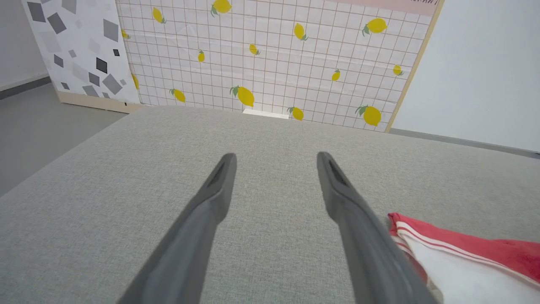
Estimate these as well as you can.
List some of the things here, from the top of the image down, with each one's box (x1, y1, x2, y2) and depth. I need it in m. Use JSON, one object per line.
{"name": "lemon print backdrop board", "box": [117, 0, 440, 132], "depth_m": 0.821}
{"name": "lemon print backdrop board", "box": [22, 0, 140, 105], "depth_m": 0.922}

